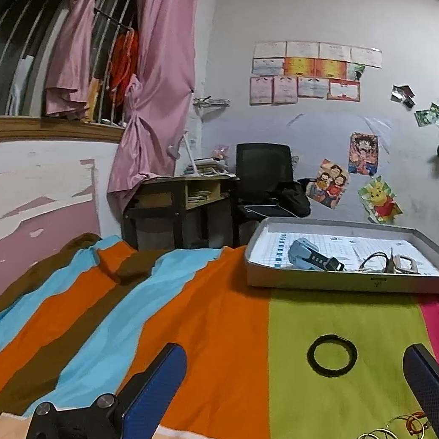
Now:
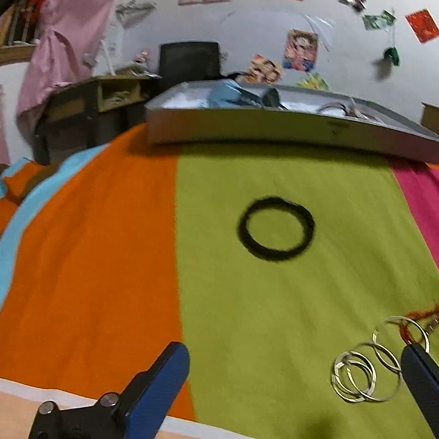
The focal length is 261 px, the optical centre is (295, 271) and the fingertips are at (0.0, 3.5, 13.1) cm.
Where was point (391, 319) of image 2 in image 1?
[401, 416]
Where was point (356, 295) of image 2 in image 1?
[378, 399]
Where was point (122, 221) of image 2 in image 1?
[233, 341]
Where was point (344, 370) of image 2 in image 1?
out of view
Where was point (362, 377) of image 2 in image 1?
out of view
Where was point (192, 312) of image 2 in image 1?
[275, 402]
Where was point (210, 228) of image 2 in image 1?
[290, 353]
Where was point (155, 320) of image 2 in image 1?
[253, 405]
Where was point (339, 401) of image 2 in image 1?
out of view
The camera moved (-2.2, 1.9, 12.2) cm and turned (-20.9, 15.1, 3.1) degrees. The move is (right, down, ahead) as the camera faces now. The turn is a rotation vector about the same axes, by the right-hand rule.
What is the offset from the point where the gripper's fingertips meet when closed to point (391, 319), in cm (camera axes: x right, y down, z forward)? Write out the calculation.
In image 1: (401, 416)
Lens distortion: too large to triangulate
Depth ~ 19.0 cm
Right of the camera ~ 7.5 cm
Down from the camera ~ 3.7 cm
Offset = (right, down, depth) - fingertips = (7.5, 3.7, 19.0) - (0.0, 3.5, 13.1) = (7.5, 0.2, 5.9) cm
Between the fingers? no
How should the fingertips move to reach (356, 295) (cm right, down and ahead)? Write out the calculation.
In image 1: (378, 399)
Lens distortion: too large to triangulate
Depth ~ 19.5 cm
Right of the camera = (x - centre x) * depth / focal length = (356 - 295) * 19.5 / 261 = 4.6 cm
Down from the camera = (y - centre y) * depth / focal length = (295 - 271) * 19.5 / 261 = 1.8 cm
Offset = (right, down, depth) - fingertips = (4.6, 1.8, 19.5) - (0.0, 3.5, 13.1) = (4.6, -1.7, 6.4) cm
Between the fingers? no
